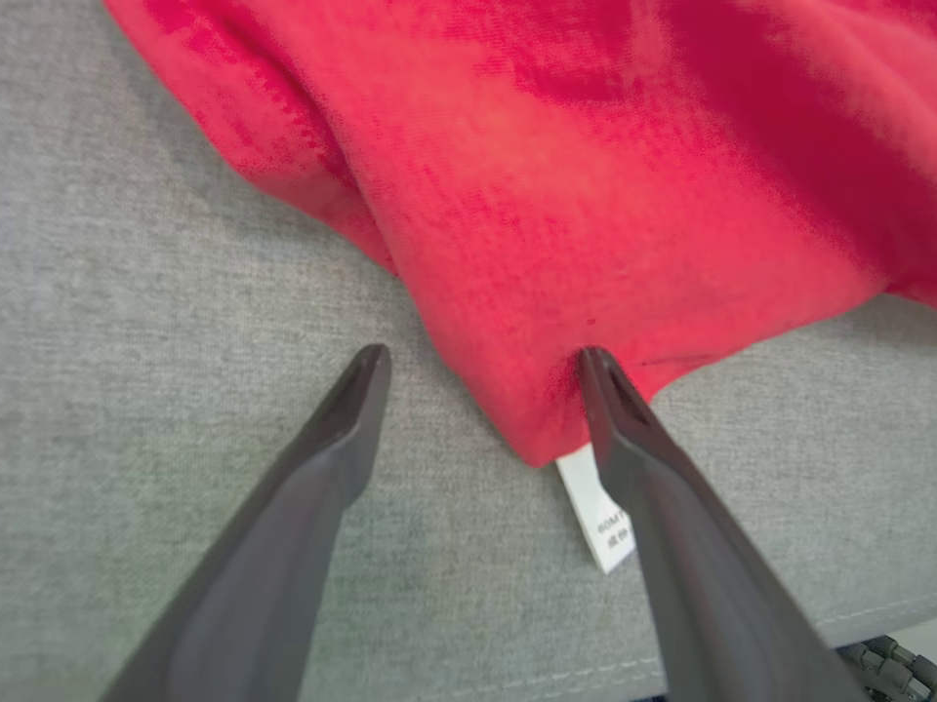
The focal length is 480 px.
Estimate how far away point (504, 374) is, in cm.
9.9
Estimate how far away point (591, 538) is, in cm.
11.3
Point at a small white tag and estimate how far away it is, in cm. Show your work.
Pixel: (602, 518)
Opposite edges: (573, 453), (621, 559)
Span in pixels = √((621 - 573)² + (559 - 453)²) = 116 px
Actual span ≈ 2.9 cm
Depth = focal length · actual span / span in pixels = 480 · 2.9 / 116 = 12.0 cm
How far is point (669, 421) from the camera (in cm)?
12.6
